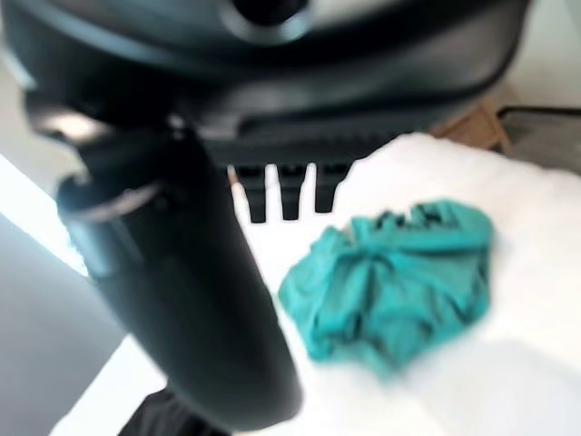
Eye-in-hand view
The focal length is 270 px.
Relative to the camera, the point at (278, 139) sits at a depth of 62 millimeters.
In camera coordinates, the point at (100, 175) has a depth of 49 millimeters.
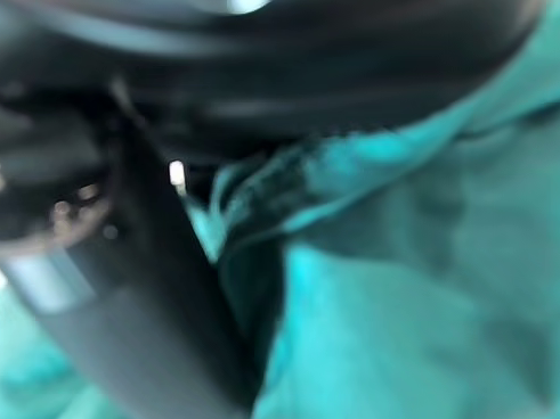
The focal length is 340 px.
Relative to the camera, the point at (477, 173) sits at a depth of 107 millimeters.
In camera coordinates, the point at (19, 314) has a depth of 92 millimeters.
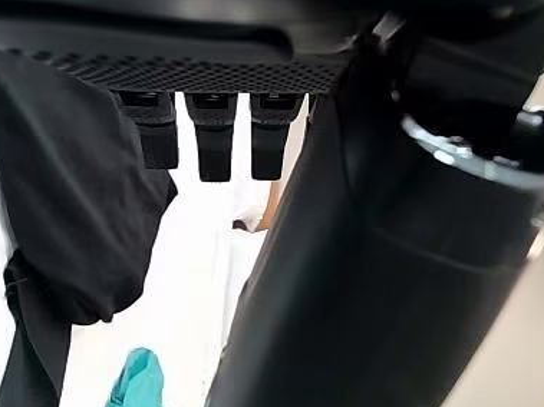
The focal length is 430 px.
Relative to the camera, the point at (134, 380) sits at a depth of 558 millimeters.
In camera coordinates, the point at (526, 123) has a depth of 68 millimeters.
